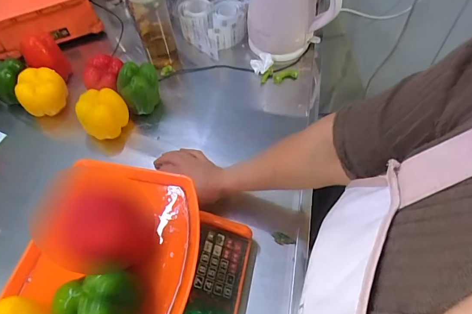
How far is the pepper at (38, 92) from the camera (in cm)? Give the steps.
Edge pixels: (14, 92), (68, 92)
Actual span ≈ 11.2 cm
Span in pixels = 68 - 14 = 54 px
Focal length ≈ 340 px
Depth = focal length × actual span / span in pixels = 340 × 11.2 / 54 = 70.5 cm
